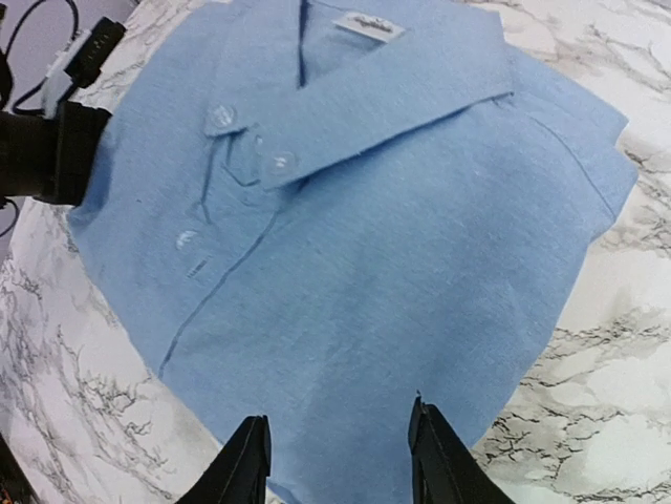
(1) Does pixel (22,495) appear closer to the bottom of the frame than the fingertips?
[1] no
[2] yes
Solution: 2
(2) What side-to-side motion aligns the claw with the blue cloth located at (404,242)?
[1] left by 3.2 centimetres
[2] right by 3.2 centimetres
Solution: 2
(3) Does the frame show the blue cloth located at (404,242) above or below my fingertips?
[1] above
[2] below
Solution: 1
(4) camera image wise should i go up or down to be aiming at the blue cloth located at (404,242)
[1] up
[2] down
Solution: 1
